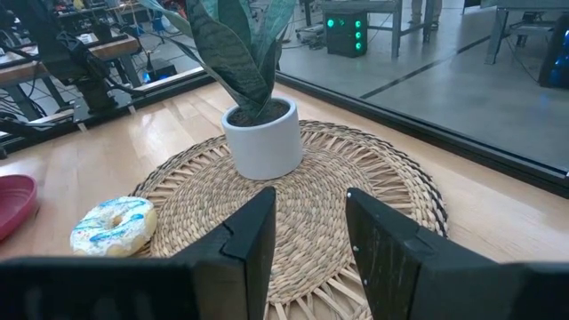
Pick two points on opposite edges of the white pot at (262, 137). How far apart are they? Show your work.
Actual size ≈ 9.1 cm
Opposite edges: (230, 148), (300, 132)
Size in pixels = √((300 − 230)² + (148 − 132)²) = 72 px
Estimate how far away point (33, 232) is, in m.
0.361
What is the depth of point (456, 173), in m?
0.326
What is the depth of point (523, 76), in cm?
207.6
